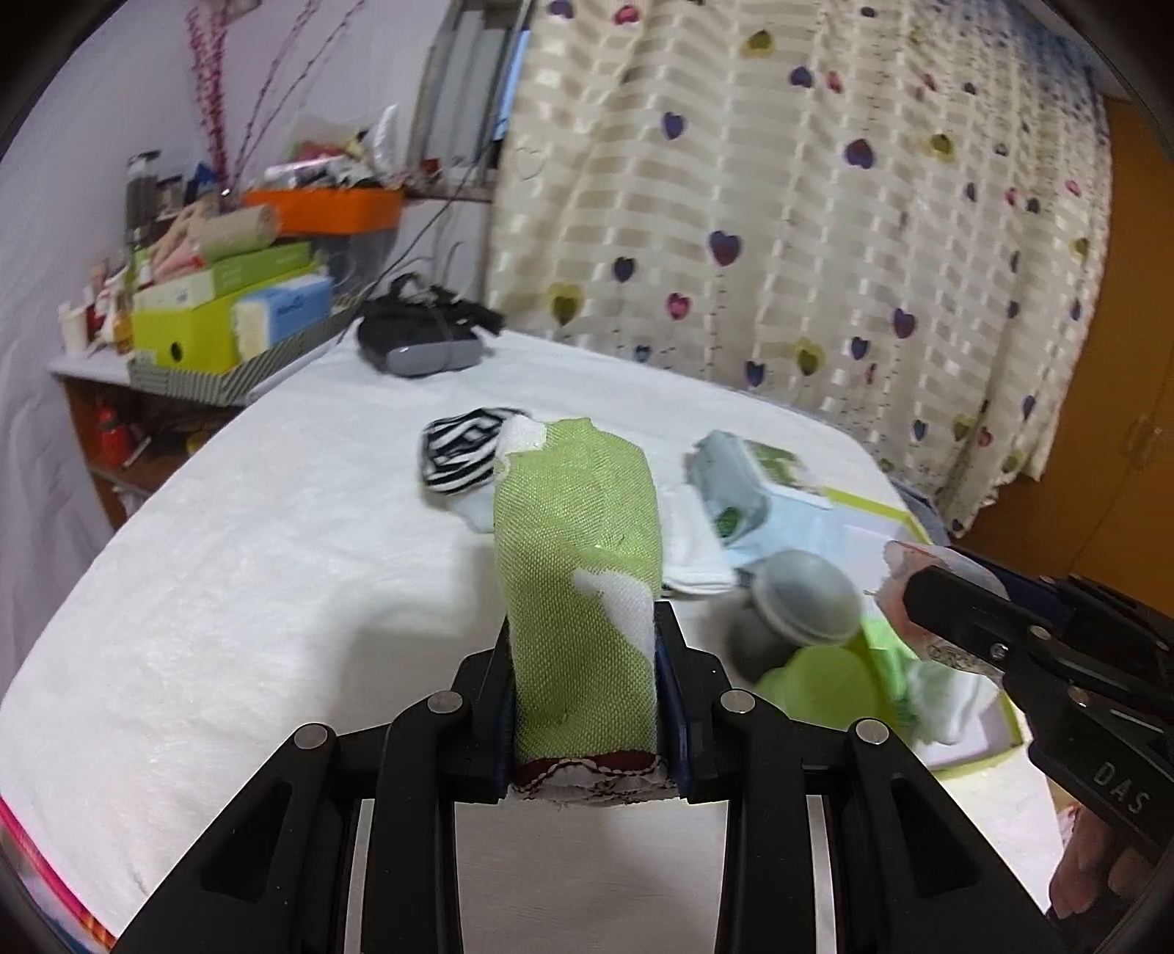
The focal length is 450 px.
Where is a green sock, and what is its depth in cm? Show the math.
Position in the image: (580, 558)
Edges: (505, 609), (653, 608)
Apparent size = √((653 - 505)² + (609 - 608)²) = 148 px
Real size ≈ 3.3 cm
Distance = focal length × real size / apparent size = 450 × 3.3 / 148 = 10.0 cm
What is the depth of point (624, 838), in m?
0.16
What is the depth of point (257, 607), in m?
0.20
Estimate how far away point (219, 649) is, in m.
0.17
